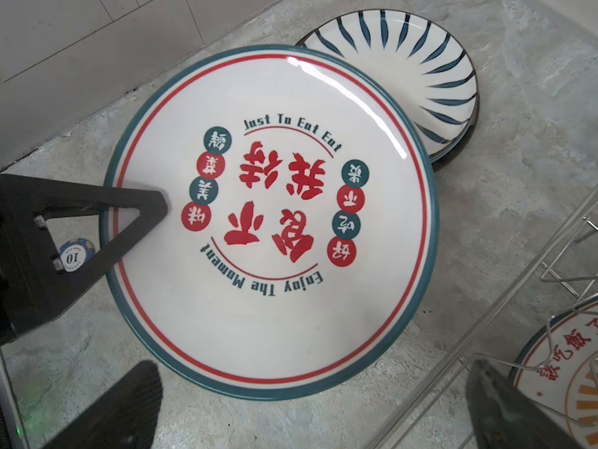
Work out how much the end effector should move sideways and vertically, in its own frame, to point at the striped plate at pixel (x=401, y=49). right by 10.6 cm, up by 5.2 cm
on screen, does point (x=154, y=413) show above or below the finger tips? below
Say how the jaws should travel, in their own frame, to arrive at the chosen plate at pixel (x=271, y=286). left by 2.5 cm, down by 6.0 cm, forward by 10.1 cm
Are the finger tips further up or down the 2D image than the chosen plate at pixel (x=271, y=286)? down
